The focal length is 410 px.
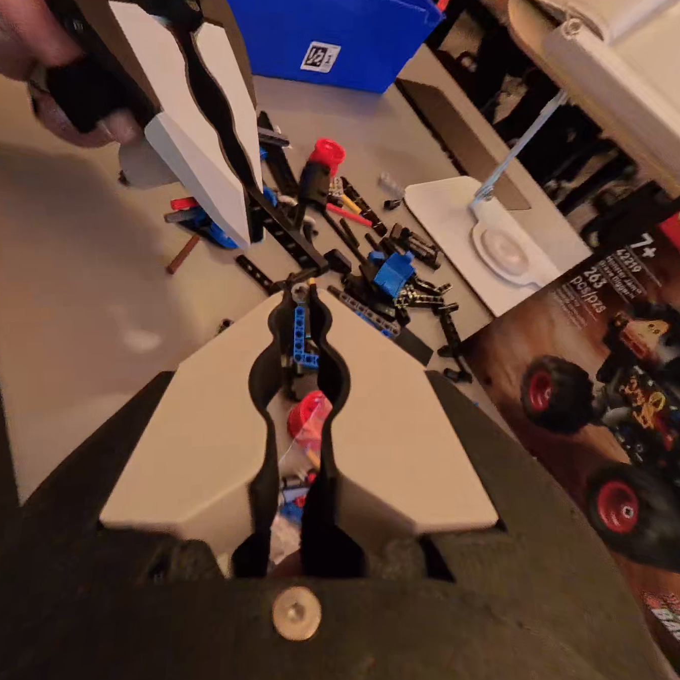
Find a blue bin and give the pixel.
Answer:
(315, 5)

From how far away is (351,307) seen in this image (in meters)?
0.310

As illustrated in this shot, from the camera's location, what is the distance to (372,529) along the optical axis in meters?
0.072

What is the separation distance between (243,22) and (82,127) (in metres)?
0.277

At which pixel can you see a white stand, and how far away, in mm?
(472, 236), 448 mm

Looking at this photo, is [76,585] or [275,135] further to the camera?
[275,135]

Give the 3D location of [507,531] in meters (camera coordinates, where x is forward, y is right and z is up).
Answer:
(0.066, 0.025, -0.029)

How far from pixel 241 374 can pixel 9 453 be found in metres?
0.147

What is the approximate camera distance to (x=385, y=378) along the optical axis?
0.309 ft

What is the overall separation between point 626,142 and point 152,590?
0.410 m

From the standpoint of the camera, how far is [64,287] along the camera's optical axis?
0.216 metres

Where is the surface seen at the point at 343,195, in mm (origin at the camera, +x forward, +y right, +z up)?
(379, 2, 135)

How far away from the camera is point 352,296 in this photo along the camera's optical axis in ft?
1.057

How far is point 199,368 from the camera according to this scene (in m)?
0.092

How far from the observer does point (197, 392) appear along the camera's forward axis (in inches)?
3.37

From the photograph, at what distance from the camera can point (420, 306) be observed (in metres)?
0.360

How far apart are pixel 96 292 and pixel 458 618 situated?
0.240 m

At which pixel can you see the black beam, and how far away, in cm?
(288, 233), 18.1 cm
